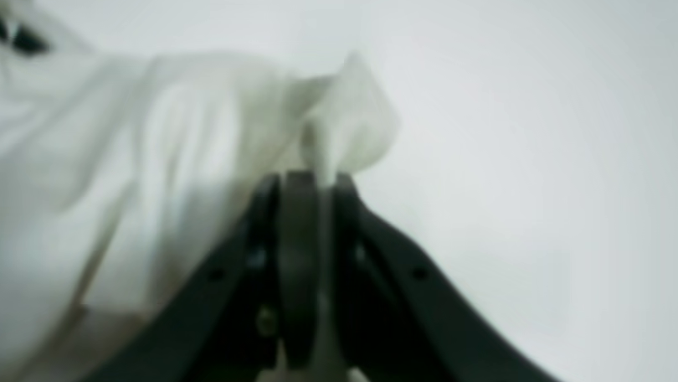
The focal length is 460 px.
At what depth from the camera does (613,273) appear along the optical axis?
0.221 m

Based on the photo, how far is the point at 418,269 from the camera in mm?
86

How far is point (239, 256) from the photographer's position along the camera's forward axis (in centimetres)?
8.8

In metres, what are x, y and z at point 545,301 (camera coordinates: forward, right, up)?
(0.213, 0.095, -0.051)

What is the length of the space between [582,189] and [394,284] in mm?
191

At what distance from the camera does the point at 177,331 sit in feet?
0.225

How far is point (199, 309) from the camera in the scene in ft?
0.243

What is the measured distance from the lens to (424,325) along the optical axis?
0.070 m

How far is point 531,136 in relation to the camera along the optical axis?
244mm

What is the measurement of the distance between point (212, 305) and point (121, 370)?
0.018 meters

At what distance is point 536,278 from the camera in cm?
21.6

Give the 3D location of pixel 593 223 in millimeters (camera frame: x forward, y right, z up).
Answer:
(230, 124, -16)

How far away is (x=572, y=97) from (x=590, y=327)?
121mm

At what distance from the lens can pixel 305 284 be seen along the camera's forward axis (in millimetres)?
96

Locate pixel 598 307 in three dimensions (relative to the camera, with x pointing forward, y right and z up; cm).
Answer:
(21.4, 12.0, -5.4)
